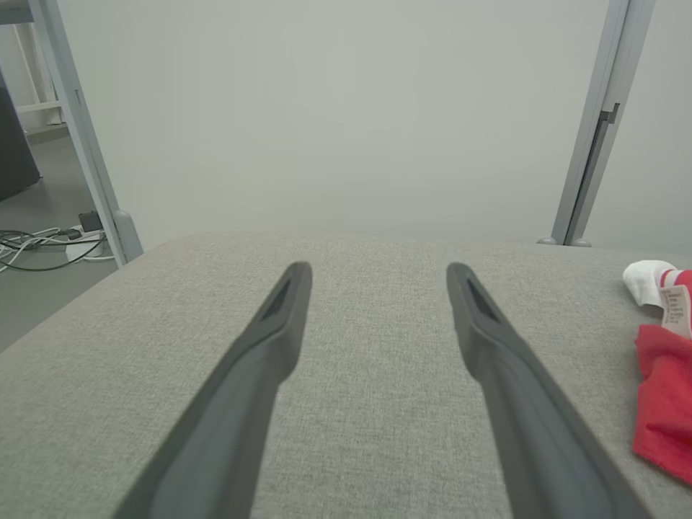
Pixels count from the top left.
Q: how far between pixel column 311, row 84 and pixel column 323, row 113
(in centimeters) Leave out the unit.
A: 5.3
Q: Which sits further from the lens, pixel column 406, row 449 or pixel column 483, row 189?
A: pixel column 483, row 189
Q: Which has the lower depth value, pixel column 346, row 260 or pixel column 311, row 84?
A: pixel column 346, row 260
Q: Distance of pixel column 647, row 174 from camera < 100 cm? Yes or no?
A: yes
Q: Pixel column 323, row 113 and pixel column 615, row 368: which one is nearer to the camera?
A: pixel column 615, row 368
